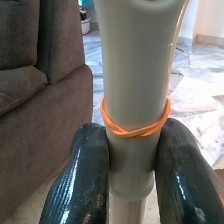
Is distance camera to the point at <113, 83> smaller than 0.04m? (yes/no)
no
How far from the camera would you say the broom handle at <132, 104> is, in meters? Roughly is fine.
0.07
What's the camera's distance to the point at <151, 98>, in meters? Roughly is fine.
0.07
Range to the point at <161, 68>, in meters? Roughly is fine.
0.06
